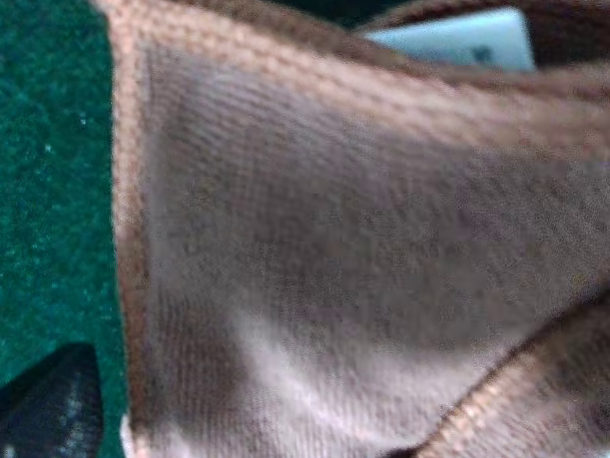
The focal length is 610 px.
What distance is point (131,85) from the camera at?
Answer: The distance from the camera to point (131,85) is 9.4 centimetres.
Tell me the distance from the viewpoint to point (2,182).
Answer: Point (2,182) is at a depth of 14.3 centimetres.
the depth at point (7,345)?
Answer: From the lens, point (7,345) is about 17.3 centimetres away.
Check whether the distance from the camera to point (483,211) exceeds 5 centimetres.
Answer: Yes
please estimate depth for point (81,271)
Answer: Point (81,271) sits 15.2 centimetres from the camera.
What's the length of the vector from point (131,85) to point (81,271)?
Answer: In the real scene, point (131,85) and point (81,271) are separated by 7.2 centimetres, point to point.
Find the depth of point (489,254).
Answer: Relative to the camera, point (489,254) sits at a depth of 7.8 centimetres.
Find the depth of point (290,111).
Answer: The distance from the camera to point (290,111) is 7.8 centimetres.
